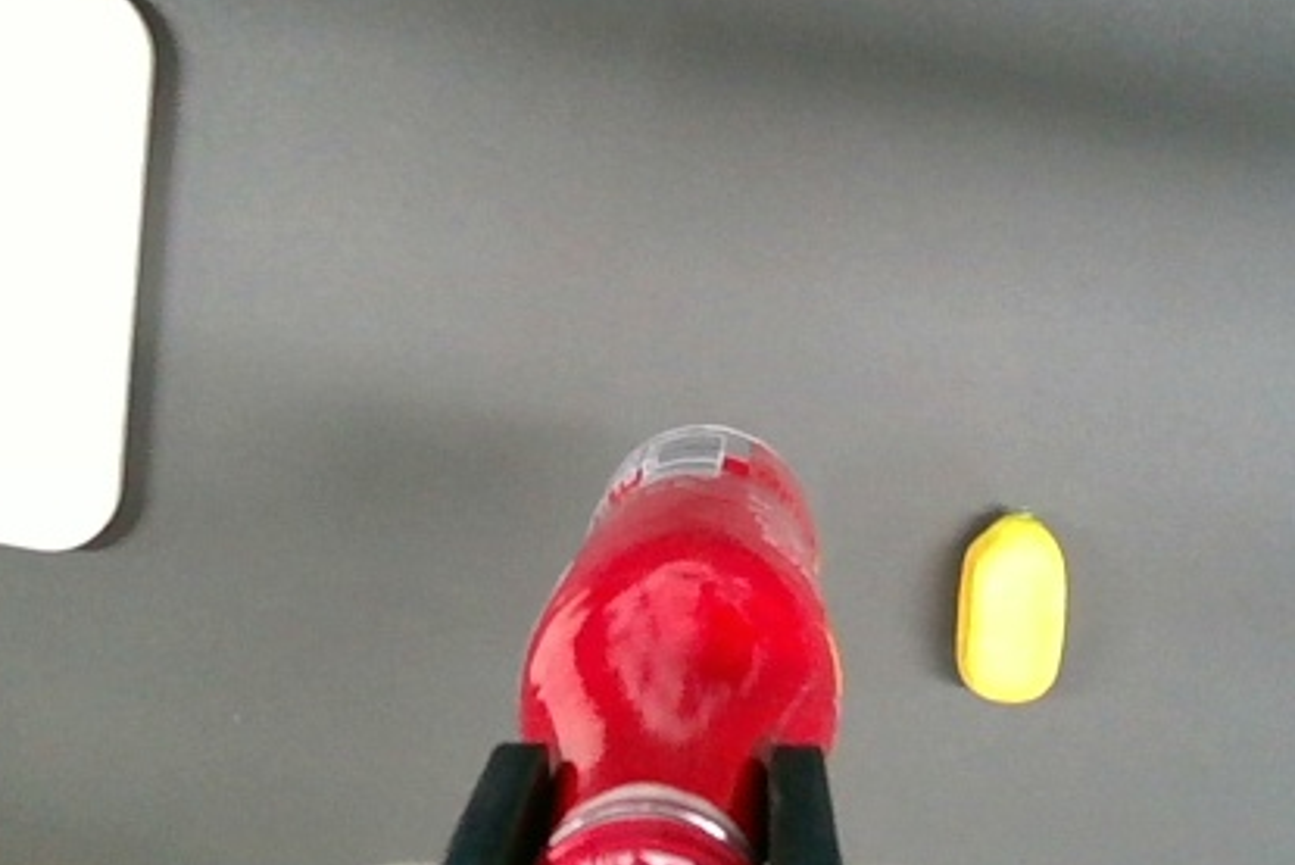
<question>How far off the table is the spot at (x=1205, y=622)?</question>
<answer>approx. 0 cm</answer>
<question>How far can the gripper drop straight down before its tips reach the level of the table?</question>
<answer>approx. 41 cm</answer>
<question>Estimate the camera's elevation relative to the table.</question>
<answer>approx. 55 cm</answer>
